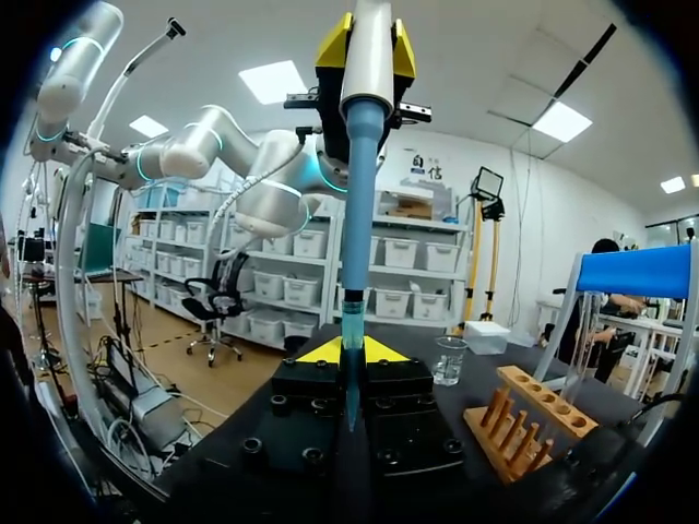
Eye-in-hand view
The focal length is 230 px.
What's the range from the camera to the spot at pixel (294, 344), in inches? About 70.9in from the camera.
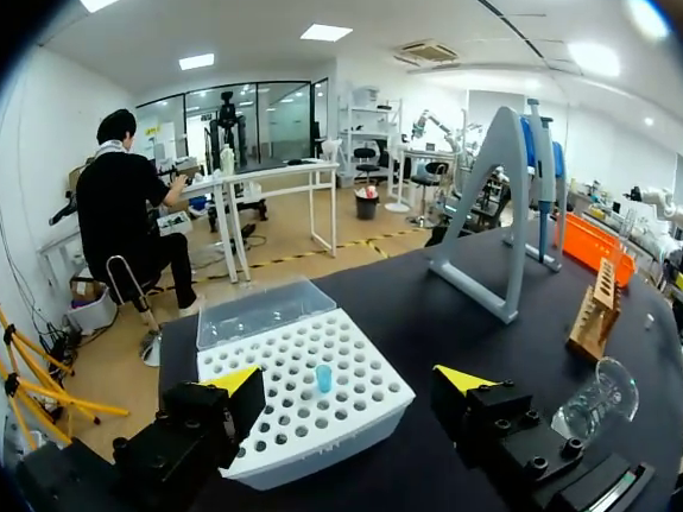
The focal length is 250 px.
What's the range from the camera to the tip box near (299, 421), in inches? About 4.8in from the camera.
